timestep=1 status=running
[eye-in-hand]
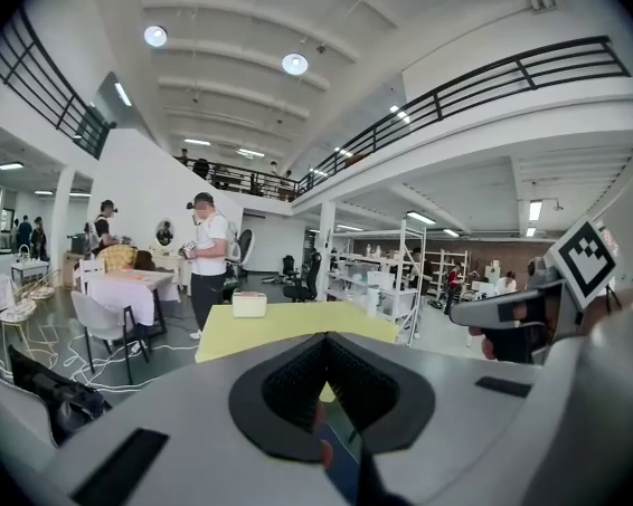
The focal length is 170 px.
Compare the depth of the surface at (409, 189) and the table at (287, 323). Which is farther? surface at (409, 189)
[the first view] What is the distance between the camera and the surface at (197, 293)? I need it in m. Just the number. 1.50
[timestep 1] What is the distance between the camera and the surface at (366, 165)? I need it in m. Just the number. 2.53
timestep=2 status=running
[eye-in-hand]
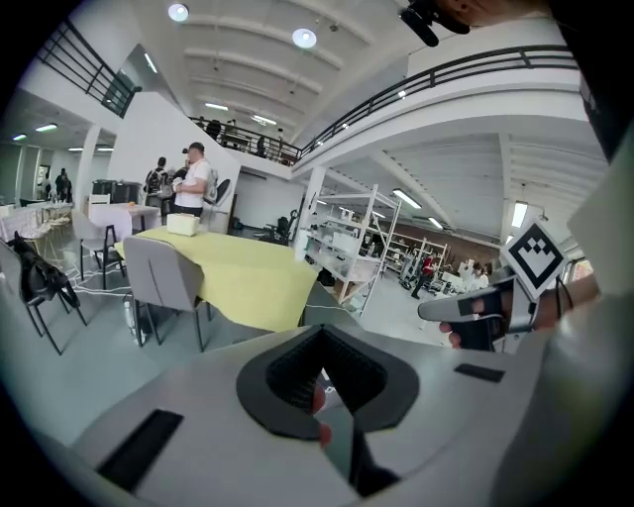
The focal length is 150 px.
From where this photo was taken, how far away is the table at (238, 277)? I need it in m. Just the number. 0.69
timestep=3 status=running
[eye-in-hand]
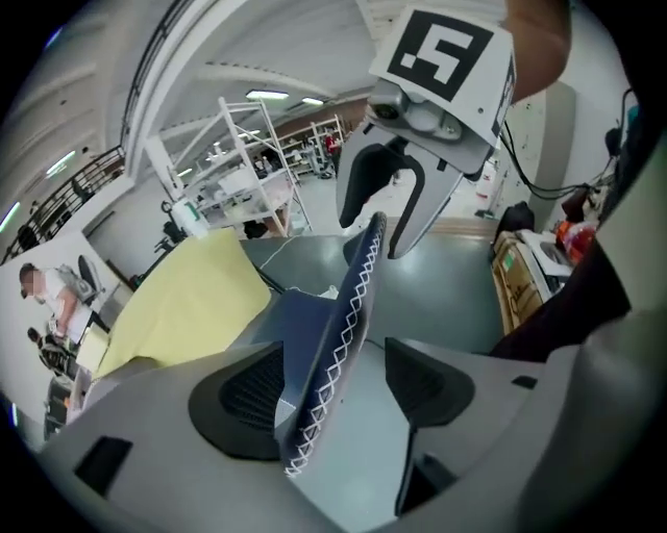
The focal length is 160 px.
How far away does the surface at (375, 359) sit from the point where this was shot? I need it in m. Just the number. 0.73
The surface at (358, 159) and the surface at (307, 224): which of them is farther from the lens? surface at (307, 224)
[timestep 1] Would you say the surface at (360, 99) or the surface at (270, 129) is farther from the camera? surface at (270, 129)
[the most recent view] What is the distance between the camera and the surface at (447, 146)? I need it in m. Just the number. 0.09
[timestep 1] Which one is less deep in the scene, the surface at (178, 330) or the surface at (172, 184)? surface at (178, 330)
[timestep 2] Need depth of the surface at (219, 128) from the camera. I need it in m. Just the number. 3.88
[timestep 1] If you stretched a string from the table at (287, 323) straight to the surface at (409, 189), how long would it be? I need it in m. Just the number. 3.25
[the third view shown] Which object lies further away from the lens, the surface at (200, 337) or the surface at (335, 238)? surface at (335, 238)
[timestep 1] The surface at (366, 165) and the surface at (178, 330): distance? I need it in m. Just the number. 3.68
